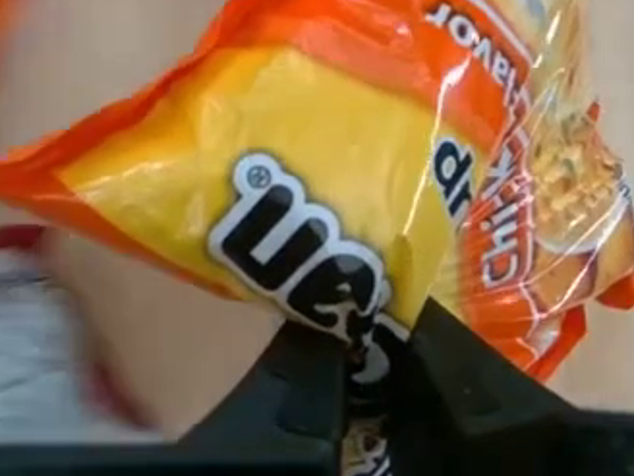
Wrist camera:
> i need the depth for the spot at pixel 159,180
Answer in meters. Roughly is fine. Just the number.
0.08
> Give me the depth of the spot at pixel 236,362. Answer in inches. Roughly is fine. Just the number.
7
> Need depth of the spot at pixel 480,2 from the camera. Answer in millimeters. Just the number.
97
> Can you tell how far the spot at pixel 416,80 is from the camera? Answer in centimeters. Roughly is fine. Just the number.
9
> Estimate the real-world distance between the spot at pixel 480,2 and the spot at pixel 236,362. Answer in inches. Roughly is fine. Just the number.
5
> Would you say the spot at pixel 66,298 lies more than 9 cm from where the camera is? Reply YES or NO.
YES
